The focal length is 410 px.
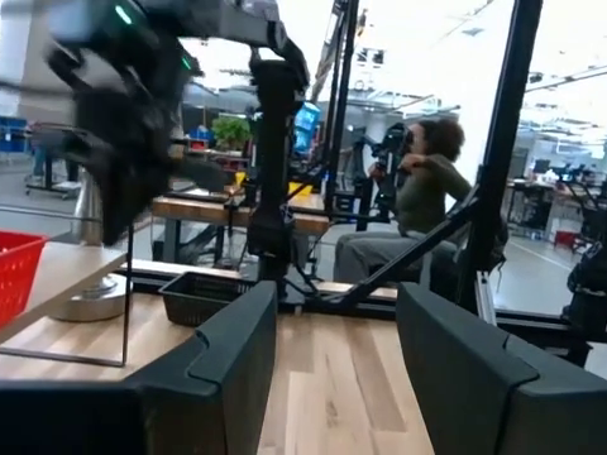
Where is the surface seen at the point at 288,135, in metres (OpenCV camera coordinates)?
(-0.023, -0.147, 0.660)

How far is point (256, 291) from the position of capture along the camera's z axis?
97 millimetres

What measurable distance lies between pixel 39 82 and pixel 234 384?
0.543m

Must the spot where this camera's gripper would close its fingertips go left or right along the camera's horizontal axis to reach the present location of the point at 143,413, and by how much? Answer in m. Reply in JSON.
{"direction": "left", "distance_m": 0.025}

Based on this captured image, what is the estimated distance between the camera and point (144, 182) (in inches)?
15.46

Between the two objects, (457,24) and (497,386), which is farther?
(457,24)

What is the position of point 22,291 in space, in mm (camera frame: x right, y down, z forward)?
(-208, 47, 301)

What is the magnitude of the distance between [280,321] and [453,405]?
0.638 meters

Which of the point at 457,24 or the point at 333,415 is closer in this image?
the point at 333,415

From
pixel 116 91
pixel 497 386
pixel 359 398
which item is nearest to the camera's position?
pixel 497 386

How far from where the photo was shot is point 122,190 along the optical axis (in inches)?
15.34

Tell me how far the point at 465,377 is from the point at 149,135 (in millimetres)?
368

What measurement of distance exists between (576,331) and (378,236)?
4.743 feet

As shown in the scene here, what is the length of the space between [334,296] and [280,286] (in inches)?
4.21

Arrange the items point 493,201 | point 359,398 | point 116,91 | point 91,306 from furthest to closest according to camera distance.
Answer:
point 493,201 → point 91,306 → point 359,398 → point 116,91

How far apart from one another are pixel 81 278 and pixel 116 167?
0.362ft

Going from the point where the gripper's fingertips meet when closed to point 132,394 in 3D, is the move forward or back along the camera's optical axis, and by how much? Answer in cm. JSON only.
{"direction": "back", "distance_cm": 7.5}

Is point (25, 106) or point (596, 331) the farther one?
point (596, 331)

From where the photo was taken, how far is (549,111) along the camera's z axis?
4.449 meters

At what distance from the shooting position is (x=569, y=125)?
174.97 inches

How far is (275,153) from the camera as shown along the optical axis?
0.660m

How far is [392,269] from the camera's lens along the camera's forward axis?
0.745 meters

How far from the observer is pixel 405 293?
0.321 feet

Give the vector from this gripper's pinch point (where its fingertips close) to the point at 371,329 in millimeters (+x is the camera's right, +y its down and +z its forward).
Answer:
(106, 157, 600)

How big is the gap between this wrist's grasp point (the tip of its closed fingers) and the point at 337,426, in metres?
0.389

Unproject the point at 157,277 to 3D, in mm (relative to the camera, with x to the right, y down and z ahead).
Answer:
(-277, 95, 777)

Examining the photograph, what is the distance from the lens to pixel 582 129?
174.49 inches
